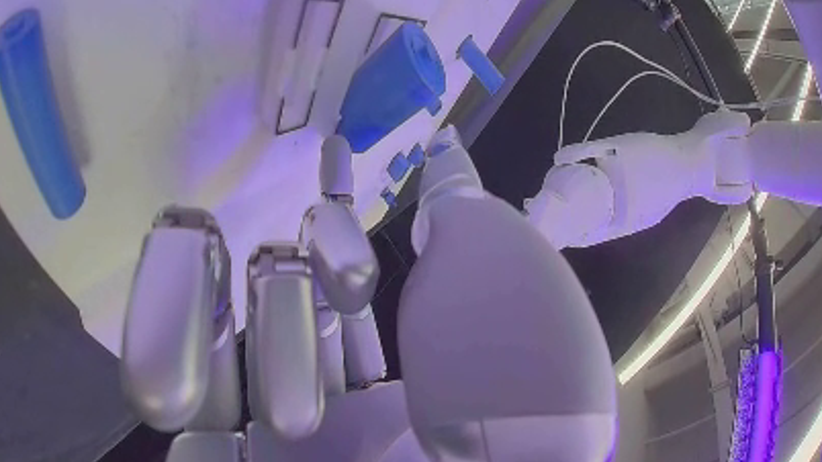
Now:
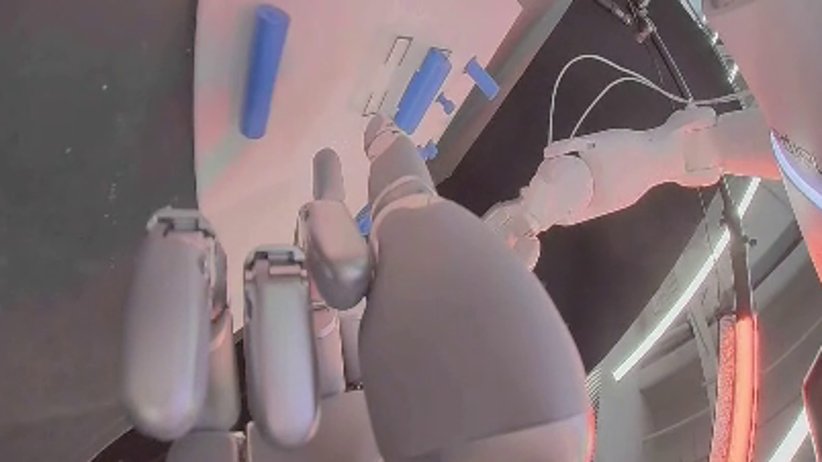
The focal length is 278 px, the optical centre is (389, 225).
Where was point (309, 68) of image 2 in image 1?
[148, 86]
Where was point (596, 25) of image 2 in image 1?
[615, 9]
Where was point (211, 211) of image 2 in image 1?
[83, 292]
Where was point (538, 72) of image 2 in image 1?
[549, 61]
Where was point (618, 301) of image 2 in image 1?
[628, 312]
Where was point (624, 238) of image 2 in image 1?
[638, 245]
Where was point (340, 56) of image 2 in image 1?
[205, 52]
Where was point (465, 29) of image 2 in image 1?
out of view
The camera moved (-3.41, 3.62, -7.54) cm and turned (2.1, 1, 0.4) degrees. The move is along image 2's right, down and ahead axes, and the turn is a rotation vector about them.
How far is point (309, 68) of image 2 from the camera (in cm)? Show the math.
Match in image 1: (148, 86)
Lens distortion: too large to triangulate
Depth by eye ≈ 14.0 cm
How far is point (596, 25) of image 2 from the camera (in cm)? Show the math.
Match in image 1: (615, 9)
Lens distortion: too large to triangulate
Depth by eye ≈ 55.0 cm
